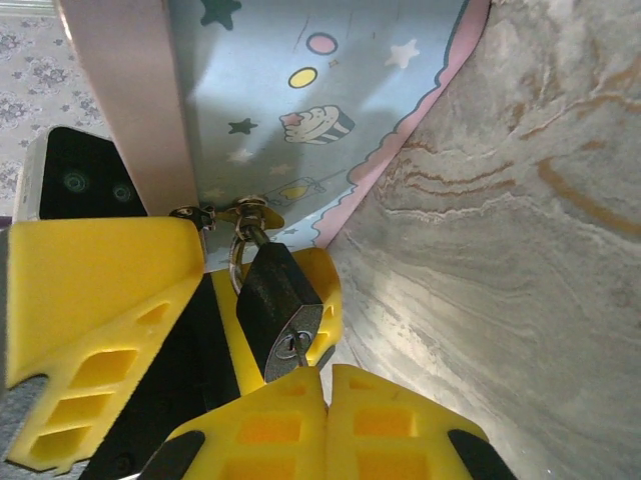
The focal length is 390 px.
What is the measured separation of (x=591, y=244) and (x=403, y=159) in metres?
0.062

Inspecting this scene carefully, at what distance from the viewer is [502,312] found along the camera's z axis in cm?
8.2

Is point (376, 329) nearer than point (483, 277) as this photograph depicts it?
No

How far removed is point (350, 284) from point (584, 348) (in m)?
0.115

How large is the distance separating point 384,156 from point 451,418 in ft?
0.250

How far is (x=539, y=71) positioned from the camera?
66 mm

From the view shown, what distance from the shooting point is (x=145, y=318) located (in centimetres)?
7.7

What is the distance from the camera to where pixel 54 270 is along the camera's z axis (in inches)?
2.90

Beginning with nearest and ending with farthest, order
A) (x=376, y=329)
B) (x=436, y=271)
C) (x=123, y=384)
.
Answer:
(x=123, y=384), (x=436, y=271), (x=376, y=329)

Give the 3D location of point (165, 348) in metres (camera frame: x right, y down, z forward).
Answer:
(-0.059, 0.041, 0.146)

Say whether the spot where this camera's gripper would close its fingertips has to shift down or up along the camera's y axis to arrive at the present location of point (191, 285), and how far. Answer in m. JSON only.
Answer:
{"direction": "up", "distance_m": 0.026}

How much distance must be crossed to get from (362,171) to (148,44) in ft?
0.243

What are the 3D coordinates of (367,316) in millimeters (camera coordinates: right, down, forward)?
(18, 31, 160)

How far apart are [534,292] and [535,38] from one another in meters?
0.045

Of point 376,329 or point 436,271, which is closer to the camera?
point 436,271

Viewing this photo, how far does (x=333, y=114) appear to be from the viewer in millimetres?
93

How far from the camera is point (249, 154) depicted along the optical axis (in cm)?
9.9

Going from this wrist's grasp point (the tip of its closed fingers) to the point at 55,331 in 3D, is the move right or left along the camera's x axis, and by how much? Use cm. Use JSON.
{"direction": "left", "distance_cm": 4.8}

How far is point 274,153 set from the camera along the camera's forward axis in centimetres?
10.1

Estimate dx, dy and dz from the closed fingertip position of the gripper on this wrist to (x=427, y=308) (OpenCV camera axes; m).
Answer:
(0.029, -0.016, 0.019)

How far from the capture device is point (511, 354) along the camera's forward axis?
0.081 meters

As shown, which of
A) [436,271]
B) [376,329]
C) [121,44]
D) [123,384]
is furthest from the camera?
[376,329]

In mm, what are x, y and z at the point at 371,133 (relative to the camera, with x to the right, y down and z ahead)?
(13, -28, 104)

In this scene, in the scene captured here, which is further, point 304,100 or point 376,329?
point 376,329

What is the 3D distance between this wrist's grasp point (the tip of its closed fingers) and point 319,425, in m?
0.029

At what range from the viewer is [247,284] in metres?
0.120

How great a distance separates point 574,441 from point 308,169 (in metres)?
0.086
